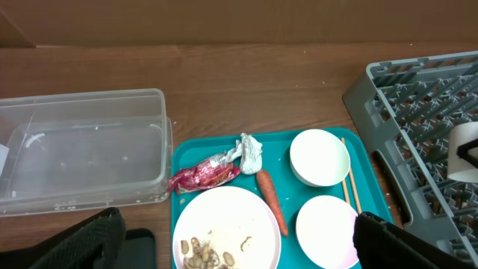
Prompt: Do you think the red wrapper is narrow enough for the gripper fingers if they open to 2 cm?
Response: No

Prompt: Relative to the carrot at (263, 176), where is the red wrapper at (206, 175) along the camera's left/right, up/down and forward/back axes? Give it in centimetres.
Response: 10.9 cm to the left; 0.2 cm up; 0.2 cm back

